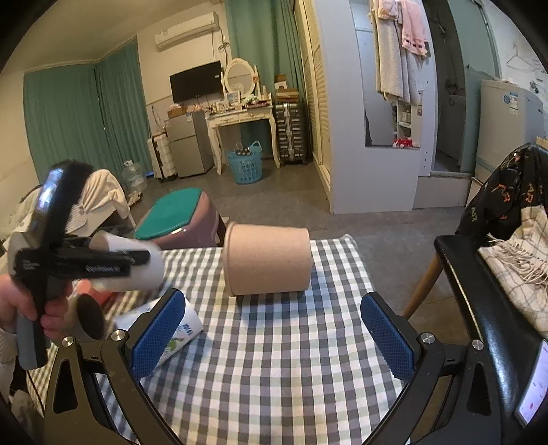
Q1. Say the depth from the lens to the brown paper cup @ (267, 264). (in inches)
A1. 8.2

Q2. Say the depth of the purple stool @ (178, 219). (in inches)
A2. 21.8

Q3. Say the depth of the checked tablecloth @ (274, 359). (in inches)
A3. 7.0

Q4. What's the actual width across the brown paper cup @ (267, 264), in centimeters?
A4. 9.0

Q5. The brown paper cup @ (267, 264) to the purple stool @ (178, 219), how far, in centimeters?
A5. 44.0

